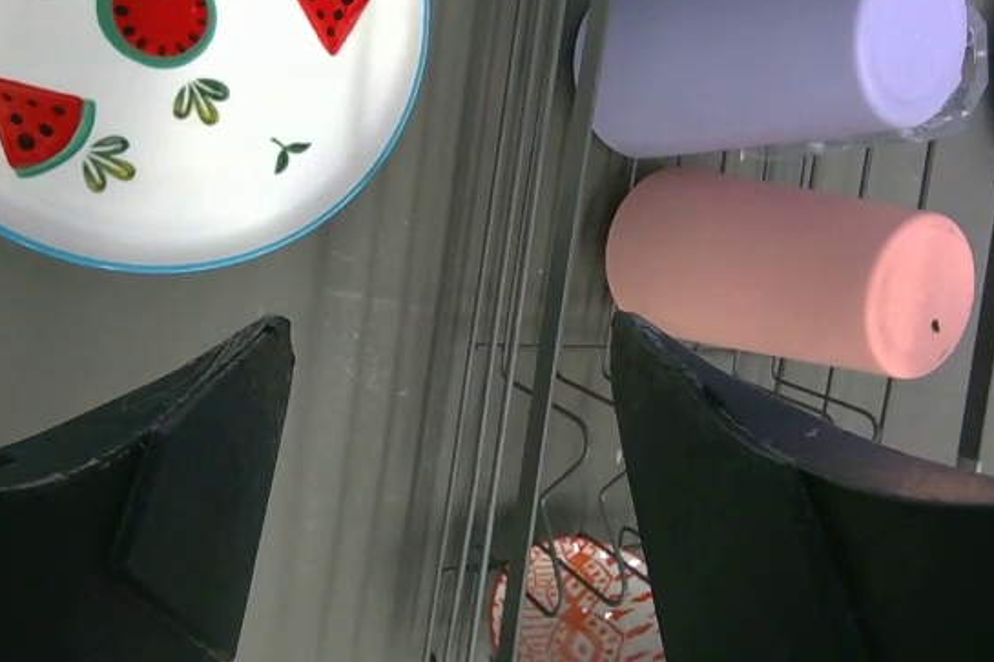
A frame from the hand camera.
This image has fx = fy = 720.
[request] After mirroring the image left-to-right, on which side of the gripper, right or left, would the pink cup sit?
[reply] Left
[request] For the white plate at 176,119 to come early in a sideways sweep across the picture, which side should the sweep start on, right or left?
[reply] Left
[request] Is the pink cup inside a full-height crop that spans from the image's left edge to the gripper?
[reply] No
